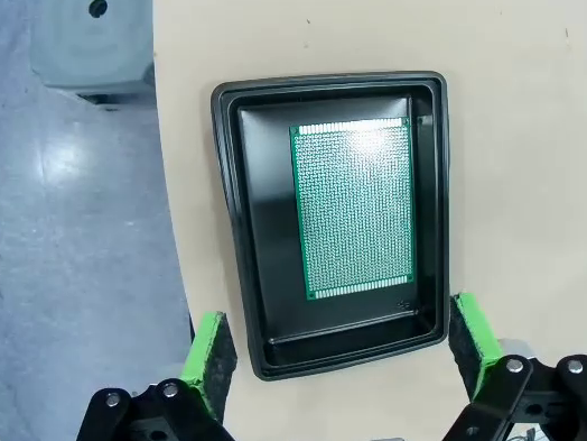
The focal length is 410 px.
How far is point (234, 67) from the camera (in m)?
0.234
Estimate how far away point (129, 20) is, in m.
0.581
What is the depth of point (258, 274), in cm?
25.7
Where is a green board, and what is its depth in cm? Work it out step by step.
Position in the image: (354, 207)
Edge pixels: (349, 123), (365, 290)
Span in the image = √((365 - 349)² + (290 - 123)²) = 168 px
True span ≈ 11.8 cm
Depth = focal length · true span / span in the image = 410 · 11.8 / 168 = 28.8 cm
